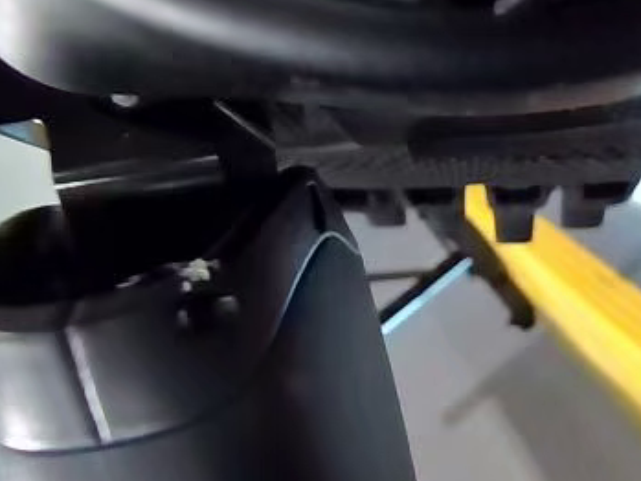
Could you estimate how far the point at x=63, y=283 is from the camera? 7.0cm from the camera.
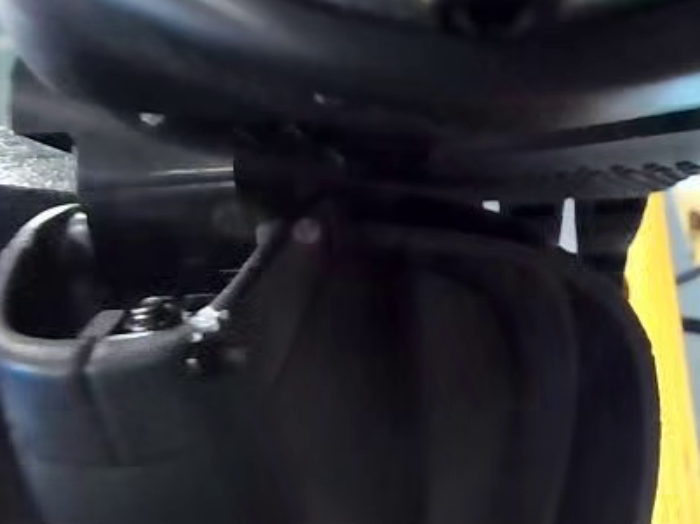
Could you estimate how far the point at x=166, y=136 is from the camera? 7.1cm from the camera.
